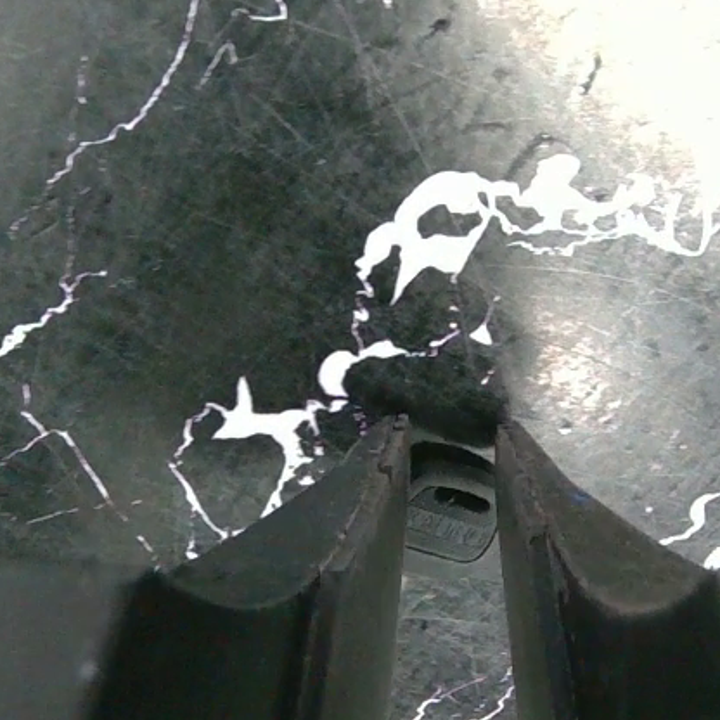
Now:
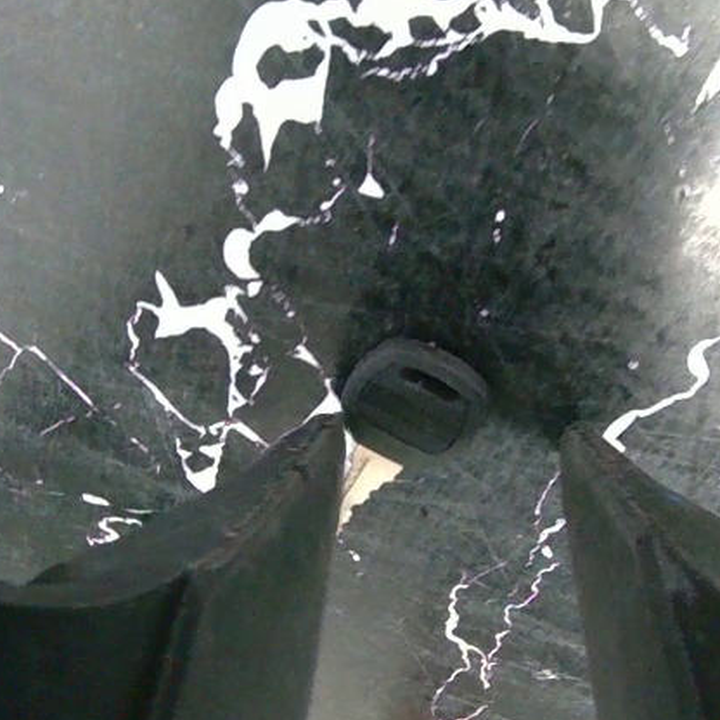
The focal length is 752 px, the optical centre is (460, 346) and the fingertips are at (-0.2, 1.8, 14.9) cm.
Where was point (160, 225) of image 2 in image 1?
[264, 335]
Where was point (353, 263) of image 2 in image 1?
[441, 396]
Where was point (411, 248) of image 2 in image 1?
[498, 390]
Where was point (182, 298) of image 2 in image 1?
[258, 405]
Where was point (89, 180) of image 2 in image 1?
[207, 282]
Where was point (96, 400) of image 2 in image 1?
[114, 494]
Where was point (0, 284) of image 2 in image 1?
[55, 364]
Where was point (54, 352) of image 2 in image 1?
[87, 439]
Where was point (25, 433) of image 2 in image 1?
[6, 521]
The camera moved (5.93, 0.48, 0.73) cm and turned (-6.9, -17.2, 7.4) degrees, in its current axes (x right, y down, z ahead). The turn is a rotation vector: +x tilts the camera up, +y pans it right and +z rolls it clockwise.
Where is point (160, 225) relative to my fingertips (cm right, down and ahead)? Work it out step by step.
In image 1: (264, 335)
Lens distortion: small
Without the rotation = (264, 335) rotated by (6.9, 17.2, -7.4) degrees = (487, 256)
Parallax in x = 487 - 160 = 327 px
Pixels from centre = 487 - 460 = 27 px
Depth = (focal length * move right - pixels from centre * move ahead) / parallax = (752 * 5.93 - 27 * 0.73) / 327 = (4459.36 - 19.71) / 327 = 4439.65 / 327 = 13.6 cm
Right of the camera = (x - centre x) * depth / focal length = (160 - 460) * 13.6 / 752 = -5.4 cm
Down from the camera = (y - centre y) * depth / focal length = (225 - 346) * 13.6 / 752 = -2.2 cm
Offset = (right, down, depth) - fingertips = (-5.4, -2.2, 13.6) - (-0.2, 1.8, 14.9) = (-5.2, -4.0, -1.3) cm
Would the fingertips close on that exact spot? no
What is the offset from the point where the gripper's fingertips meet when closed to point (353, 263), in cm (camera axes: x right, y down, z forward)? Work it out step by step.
In image 1: (441, 396)
Lens distortion: small
Without the rotation = (441, 396) rotated by (6.9, 17.2, -7.4) degrees = (673, 292)
Parallax in x = 673 - 353 = 320 px
Pixels from centre = 673 - 460 = 213 px
Depth = (focal length * move right - pixels from centre * move ahead) / parallax = (752 * 5.93 - 213 * 0.73) / 320 = (4459.36 - 155.49) / 320 = 4303.87 / 320 = 13.4 cm
Right of the camera = (x - centre x) * depth / focal length = (353 - 460) * 13.4 / 752 = -1.9 cm
Down from the camera = (y - centre y) * depth / focal length = (263 - 346) * 13.4 / 752 = -1.5 cm
Offset = (right, down, depth) - fingertips = (-1.9, -1.5, 13.4) - (-0.2, 1.8, 14.9) = (-1.7, -3.3, -1.5) cm
Would the fingertips close on that exact spot? no
